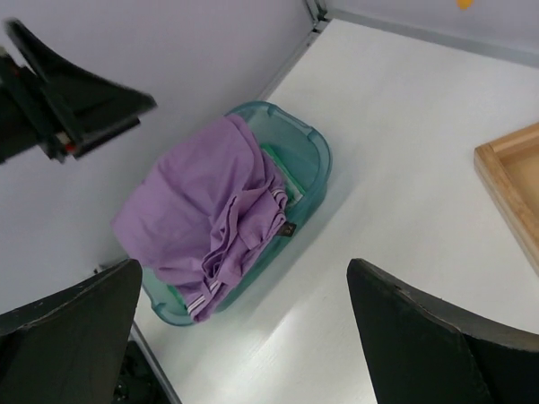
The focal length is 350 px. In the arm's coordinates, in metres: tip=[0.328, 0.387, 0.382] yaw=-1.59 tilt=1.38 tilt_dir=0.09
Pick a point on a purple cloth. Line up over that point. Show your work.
Purple cloth: pixel (204, 212)
Spot straight below the gripper: (384, 353)
Error right in the image ≈ -0.222 m
Error up in the image ≈ 0.210 m
Image right, in the arm's axes = (cos(yaw), sin(yaw)) = (cos(-1.59), sin(-1.59)) = (-0.019, -1.000)
Image up, in the arm's axes = (-sin(yaw), cos(yaw)) = (1.000, -0.019)
Move = error right · image right + error up · image up = -0.222 · (-0.019, -1.000) + 0.210 · (1.000, -0.019) = (0.214, 0.218) m
Goal = tip + move = (0.328, 0.387) + (0.214, 0.218) = (0.542, 0.605) m
Length of the move = √(0.214² + 0.218²) = 0.305 m
Lined up before the move (within 0.02 m)? 0.305 ≥ 0.02, so no
